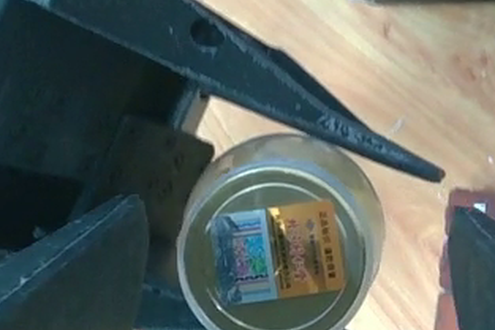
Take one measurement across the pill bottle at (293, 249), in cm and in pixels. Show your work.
Real span: about 4.0 cm
Opposite edges: (186, 213), (373, 276)
Apparent span = sqrt((373 - 186)^2 + (276 - 213)^2) = 197 px
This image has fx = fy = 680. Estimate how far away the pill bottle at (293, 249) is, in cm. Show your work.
Depth = focal length * real span / apparent span = 680 * 4.0 / 197 = 13.8 cm
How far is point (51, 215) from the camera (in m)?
0.190
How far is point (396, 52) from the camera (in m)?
0.445
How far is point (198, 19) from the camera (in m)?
0.175
